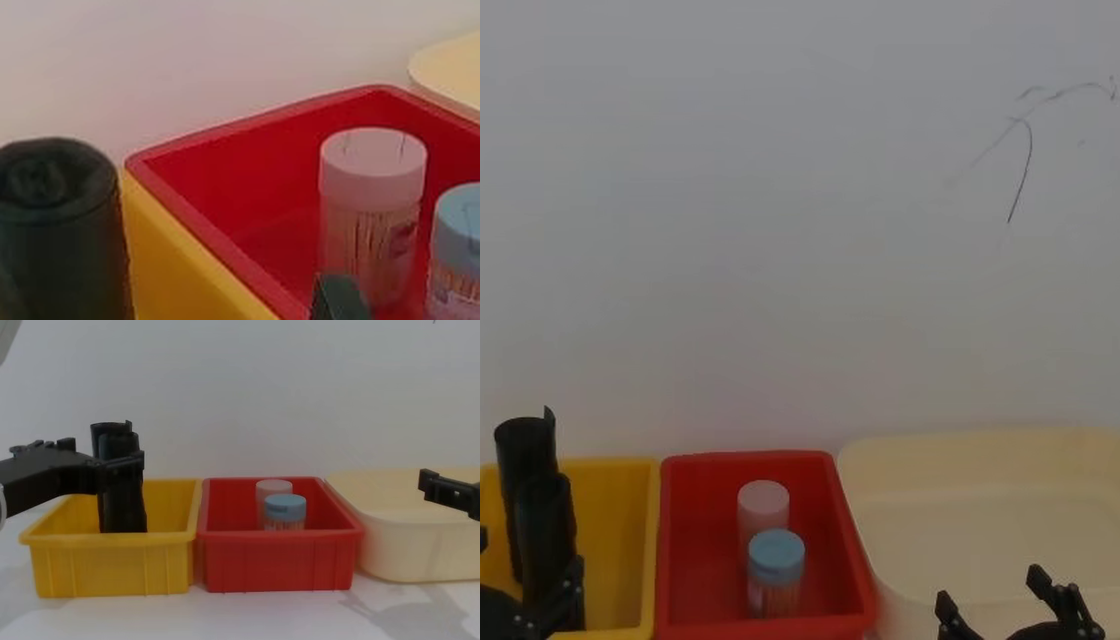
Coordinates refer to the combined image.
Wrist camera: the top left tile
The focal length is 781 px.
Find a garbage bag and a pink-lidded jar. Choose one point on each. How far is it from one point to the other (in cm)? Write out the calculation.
Garbage bag: pixel (56, 289), depth ≈ 21.9 cm
Pink-lidded jar: pixel (374, 218), depth ≈ 38.9 cm
Gap in the image plane ≈ 14.3 cm
Depth gap = 38.9 - 21.9 = 17.0 cm
Total distance = √(gap in the image plane² + depth gap²) = √(14.3² + 17.0²) = 22.2 cm
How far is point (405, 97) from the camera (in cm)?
46.0
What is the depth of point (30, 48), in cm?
43.6
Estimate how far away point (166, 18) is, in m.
0.46
